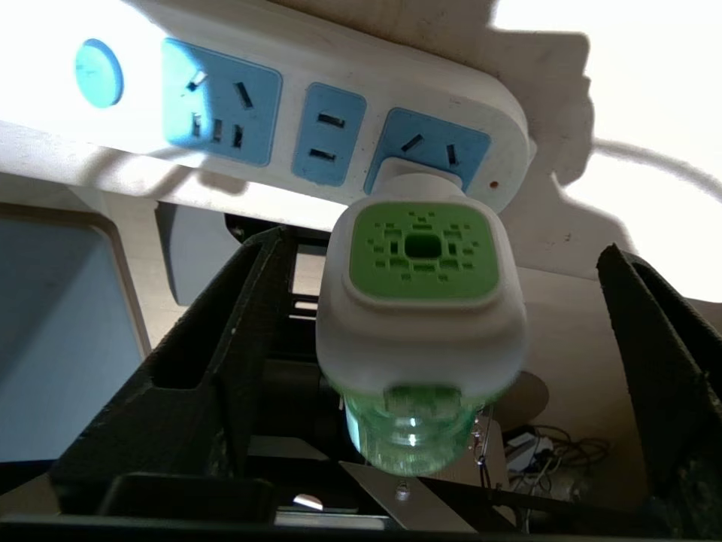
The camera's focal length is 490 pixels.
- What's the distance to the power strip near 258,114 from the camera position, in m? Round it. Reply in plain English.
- The depth of the power strip near 258,114 is 0.17 meters.
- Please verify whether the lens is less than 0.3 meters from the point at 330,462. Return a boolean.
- false
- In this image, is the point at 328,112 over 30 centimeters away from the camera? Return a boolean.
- false
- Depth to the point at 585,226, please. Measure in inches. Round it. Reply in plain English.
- The camera is separated from the point at 585,226 by 8 inches.
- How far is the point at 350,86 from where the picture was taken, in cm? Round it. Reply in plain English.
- From the viewpoint of this photo, the point at 350,86 is 16 centimeters away.
